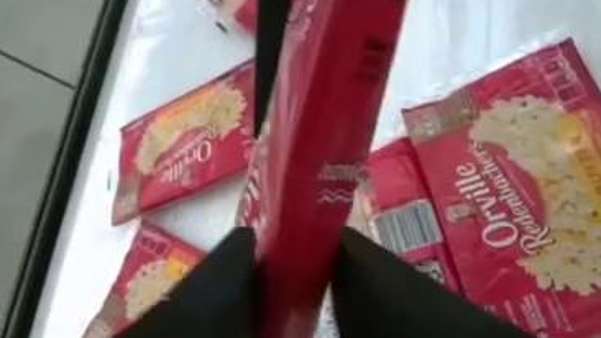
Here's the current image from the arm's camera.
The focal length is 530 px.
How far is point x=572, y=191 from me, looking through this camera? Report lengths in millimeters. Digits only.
285

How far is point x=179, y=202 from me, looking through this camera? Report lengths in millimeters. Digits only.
422

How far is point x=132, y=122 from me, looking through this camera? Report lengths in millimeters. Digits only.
471

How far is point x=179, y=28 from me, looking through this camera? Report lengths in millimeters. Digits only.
503

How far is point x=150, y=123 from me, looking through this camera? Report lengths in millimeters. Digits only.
455

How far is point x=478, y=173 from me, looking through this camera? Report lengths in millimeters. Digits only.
312

